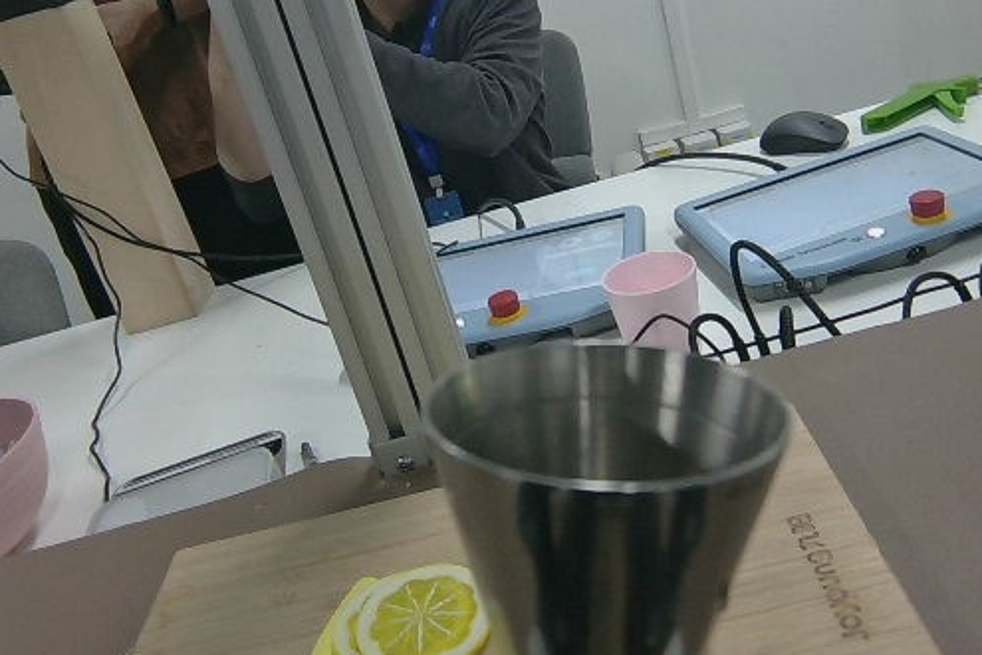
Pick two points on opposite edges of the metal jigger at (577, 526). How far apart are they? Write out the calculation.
Real size: about 3.6 cm
Edges: (459, 526), (750, 526)
Size in pixels = 750 - 459 = 291 px
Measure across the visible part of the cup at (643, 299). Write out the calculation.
Real size: about 6.8 cm
Edges: (610, 299), (697, 299)
Size in pixels = 697 - 610 = 87 px
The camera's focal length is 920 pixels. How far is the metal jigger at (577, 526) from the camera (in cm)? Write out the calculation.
Distance from the camera = focal length * real size / size in pixels = 920 * 3.6 / 291 = 11.4 cm
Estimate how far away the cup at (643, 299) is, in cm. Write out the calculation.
Distance from the camera = focal length * real size / size in pixels = 920 * 6.8 / 87 = 71.9 cm
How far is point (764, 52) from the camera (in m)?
2.427
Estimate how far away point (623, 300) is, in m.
0.703
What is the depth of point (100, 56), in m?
1.079
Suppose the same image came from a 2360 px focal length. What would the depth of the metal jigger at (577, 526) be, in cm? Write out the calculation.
Distance from the camera = focal length * real size / size in pixels = 2360 * 3.6 / 291 = 29.2 cm
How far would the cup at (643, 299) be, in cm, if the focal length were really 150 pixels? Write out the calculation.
Distance from the camera = focal length * real size / size in pixels = 150 * 6.8 / 87 = 11.7 cm
